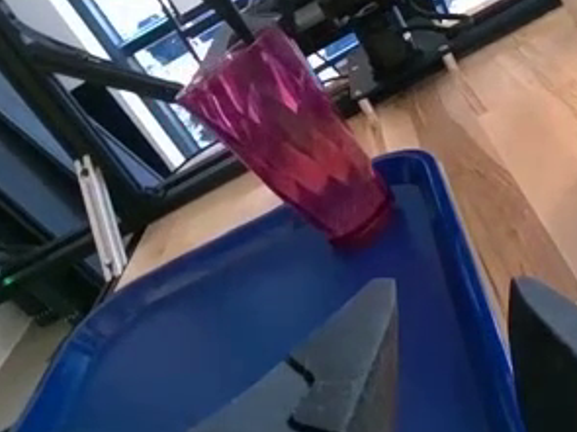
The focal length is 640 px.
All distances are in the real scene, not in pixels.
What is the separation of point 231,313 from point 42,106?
38.9 cm

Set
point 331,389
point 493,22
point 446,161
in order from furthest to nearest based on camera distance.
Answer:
point 493,22
point 446,161
point 331,389

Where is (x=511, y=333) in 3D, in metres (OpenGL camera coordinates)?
(0.037, -0.019, -0.101)

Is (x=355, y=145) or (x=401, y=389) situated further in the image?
(x=355, y=145)

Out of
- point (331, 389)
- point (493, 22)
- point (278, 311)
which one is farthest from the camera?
point (493, 22)

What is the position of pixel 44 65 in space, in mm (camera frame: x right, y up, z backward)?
(-263, 166, -738)

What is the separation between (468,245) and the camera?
1.202 ft

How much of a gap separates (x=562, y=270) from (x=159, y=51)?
11.765 ft

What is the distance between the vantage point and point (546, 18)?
2.178ft

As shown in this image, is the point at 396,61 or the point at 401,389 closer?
the point at 401,389

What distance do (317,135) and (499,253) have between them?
0.481 ft

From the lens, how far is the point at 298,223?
0.566 meters

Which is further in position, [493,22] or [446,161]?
[493,22]

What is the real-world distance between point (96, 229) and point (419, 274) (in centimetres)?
47.4

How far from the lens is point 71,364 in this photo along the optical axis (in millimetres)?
565

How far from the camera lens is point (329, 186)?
452 mm

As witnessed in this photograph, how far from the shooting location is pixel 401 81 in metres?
0.704

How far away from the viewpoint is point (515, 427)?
0.258 metres

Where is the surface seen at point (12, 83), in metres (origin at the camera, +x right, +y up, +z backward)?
(-0.297, 0.147, -0.745)

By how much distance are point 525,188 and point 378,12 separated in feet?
1.169

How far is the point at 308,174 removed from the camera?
0.446m

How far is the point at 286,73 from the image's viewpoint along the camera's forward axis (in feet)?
1.361

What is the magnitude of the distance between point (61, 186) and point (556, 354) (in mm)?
3222
